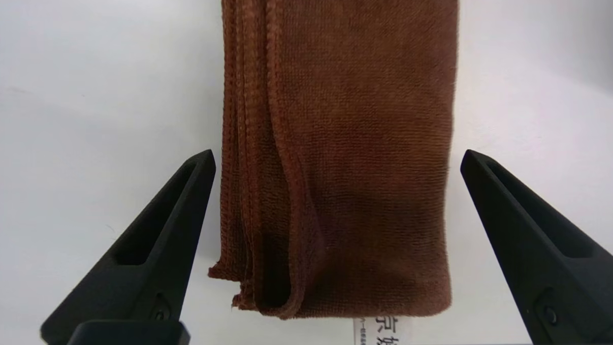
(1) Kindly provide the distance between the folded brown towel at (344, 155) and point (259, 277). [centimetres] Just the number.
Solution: 5.8
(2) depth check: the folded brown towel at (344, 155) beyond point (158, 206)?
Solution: yes
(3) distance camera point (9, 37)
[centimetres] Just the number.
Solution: 16.1
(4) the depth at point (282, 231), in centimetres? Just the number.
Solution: 12.9
